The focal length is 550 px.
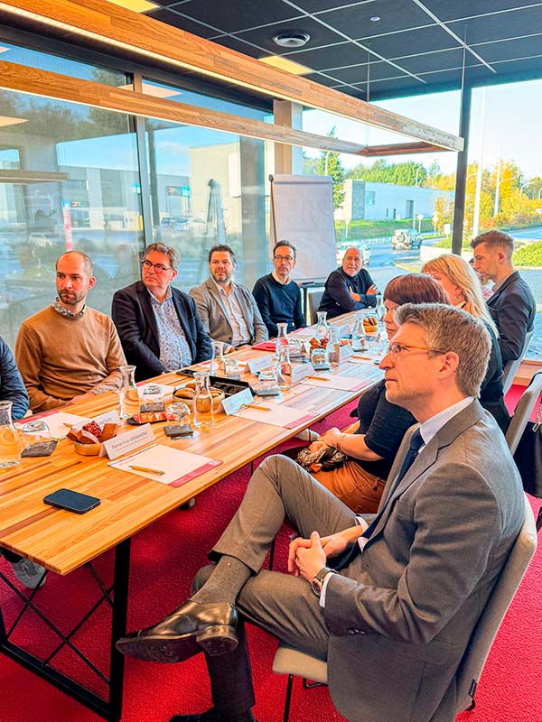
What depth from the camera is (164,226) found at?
5.27 meters

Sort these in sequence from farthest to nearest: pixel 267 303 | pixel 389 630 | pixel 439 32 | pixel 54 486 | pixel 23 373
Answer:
1. pixel 267 303
2. pixel 439 32
3. pixel 23 373
4. pixel 54 486
5. pixel 389 630

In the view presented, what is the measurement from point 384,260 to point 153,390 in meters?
4.68

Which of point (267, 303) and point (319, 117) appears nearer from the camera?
point (267, 303)

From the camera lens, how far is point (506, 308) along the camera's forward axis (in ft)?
11.2

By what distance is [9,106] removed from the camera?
391 centimetres

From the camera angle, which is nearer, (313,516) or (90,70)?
(313,516)

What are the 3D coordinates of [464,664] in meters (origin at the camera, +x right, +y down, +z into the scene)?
(0.44, 0.68, 1.23)

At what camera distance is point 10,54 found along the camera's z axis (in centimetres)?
385

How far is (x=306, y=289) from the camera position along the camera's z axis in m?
6.02

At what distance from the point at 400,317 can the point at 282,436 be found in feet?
2.60

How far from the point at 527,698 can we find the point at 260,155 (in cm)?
579

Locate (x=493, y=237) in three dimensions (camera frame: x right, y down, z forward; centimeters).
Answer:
(150, -83, 370)

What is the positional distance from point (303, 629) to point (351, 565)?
210 mm

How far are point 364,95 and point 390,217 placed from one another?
1350 mm

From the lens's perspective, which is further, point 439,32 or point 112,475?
point 439,32

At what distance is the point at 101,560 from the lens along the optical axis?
2510 mm

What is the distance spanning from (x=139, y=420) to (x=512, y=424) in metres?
1.48

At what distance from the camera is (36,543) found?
1.36 metres

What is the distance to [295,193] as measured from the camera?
5.85 metres

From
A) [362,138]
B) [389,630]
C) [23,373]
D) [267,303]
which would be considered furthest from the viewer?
[362,138]

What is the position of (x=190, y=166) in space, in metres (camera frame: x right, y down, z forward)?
(-0.81, -1.95, 5.48)

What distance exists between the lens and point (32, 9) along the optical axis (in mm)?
1646
